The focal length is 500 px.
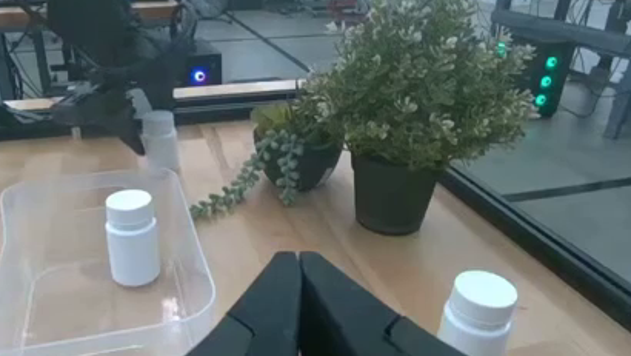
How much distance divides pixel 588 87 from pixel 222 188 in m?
3.85

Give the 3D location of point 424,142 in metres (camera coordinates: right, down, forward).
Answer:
(0.080, -0.026, 0.392)

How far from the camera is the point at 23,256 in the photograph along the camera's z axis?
372mm

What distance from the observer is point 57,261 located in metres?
0.40

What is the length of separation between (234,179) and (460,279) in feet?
1.07

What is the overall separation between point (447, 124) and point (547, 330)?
0.556 ft

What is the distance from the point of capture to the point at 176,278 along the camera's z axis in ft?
1.31

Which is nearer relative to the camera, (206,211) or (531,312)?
(531,312)

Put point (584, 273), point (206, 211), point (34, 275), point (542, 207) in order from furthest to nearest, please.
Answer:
point (542, 207) > point (206, 211) > point (584, 273) > point (34, 275)

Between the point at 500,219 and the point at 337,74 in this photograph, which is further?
the point at 500,219

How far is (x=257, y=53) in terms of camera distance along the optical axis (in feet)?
12.12

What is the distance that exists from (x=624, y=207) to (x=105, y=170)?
2586mm

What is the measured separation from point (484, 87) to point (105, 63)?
33.4 cm

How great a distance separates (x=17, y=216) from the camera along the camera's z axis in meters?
0.36

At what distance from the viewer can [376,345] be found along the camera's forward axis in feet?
0.21

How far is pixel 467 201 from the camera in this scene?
55.5cm

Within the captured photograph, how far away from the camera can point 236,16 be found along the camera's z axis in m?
4.28

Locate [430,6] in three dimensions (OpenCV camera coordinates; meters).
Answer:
(0.088, -0.134, 0.410)

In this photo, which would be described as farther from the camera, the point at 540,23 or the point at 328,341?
the point at 540,23

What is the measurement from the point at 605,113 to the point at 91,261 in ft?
13.14

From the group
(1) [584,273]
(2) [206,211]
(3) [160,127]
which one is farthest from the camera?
(3) [160,127]

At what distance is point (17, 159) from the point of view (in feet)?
1.92

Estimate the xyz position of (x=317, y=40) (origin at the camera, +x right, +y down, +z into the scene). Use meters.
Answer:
(0.000, -1.092, 4.027)
